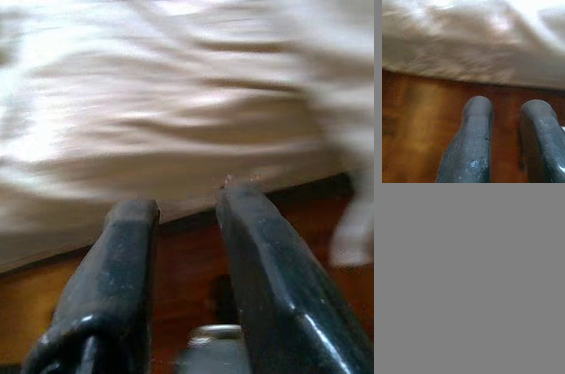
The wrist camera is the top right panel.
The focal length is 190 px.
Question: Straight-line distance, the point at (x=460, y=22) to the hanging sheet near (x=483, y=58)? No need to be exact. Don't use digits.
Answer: Sixty-six millimetres

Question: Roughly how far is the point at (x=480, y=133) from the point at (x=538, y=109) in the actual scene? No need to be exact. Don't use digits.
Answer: Twenty-nine millimetres

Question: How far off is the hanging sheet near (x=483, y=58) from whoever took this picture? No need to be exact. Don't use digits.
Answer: Three hundred fourteen millimetres

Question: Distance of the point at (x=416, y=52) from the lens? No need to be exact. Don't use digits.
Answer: Three hundred thirty-five millimetres

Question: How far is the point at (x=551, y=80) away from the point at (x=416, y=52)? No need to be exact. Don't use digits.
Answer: Two hundred forty-six millimetres

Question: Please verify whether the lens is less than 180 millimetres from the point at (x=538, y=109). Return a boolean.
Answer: True

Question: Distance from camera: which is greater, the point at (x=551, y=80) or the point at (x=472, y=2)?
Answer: The point at (x=551, y=80)

